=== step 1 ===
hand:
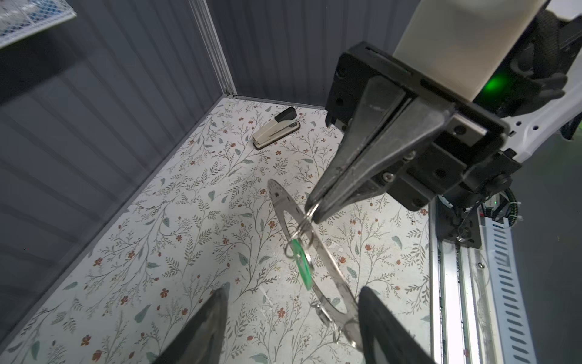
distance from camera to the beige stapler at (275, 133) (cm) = 60.5
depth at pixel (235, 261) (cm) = 42.1
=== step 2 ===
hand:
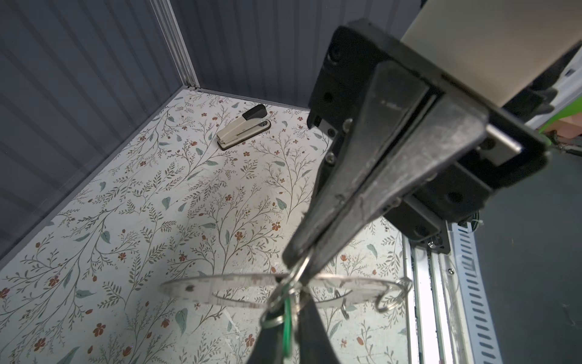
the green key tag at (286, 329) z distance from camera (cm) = 7.2
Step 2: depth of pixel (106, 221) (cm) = 42.0
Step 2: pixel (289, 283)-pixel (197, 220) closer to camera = pixel (289, 283)
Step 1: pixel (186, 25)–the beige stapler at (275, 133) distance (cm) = 42.0
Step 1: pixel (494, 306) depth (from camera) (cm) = 32.9
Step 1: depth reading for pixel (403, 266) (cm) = 37.9
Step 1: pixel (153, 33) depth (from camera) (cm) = 54.6
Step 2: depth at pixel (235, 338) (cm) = 31.3
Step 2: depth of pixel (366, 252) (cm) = 38.9
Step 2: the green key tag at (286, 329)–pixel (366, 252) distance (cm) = 35.6
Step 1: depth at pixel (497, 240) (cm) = 38.4
